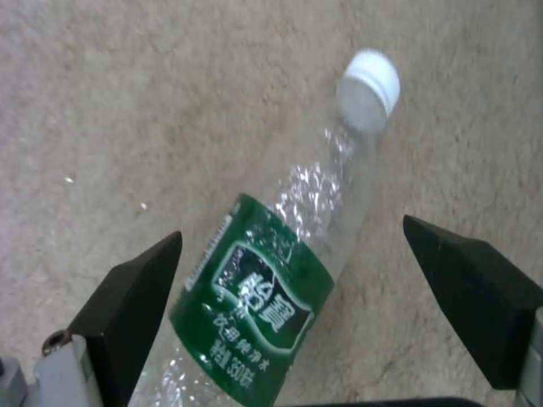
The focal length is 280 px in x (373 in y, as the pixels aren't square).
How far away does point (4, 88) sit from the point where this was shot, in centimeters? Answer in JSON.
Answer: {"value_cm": 20.3}
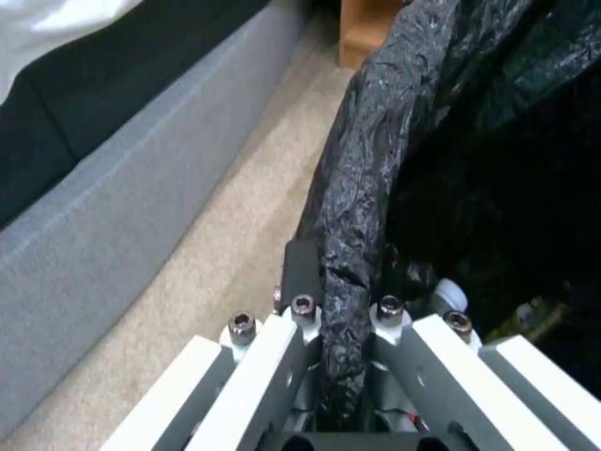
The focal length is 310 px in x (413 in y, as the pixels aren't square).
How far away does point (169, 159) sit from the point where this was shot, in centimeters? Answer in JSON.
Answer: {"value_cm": 50.3}
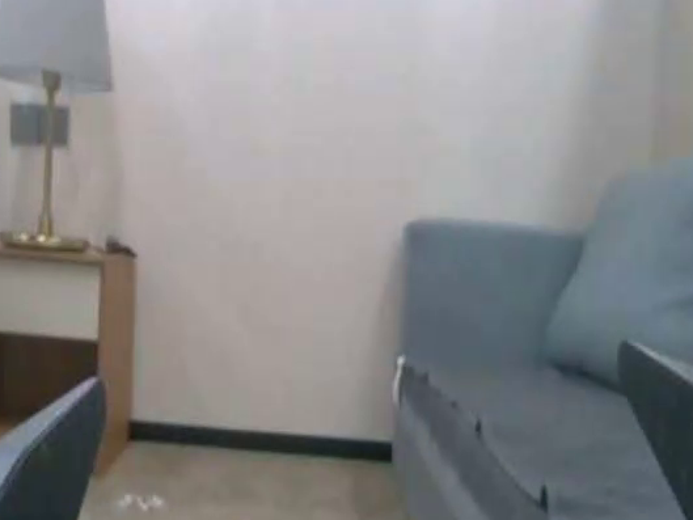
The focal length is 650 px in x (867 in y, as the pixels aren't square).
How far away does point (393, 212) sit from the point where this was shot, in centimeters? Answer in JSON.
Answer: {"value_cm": 202.1}
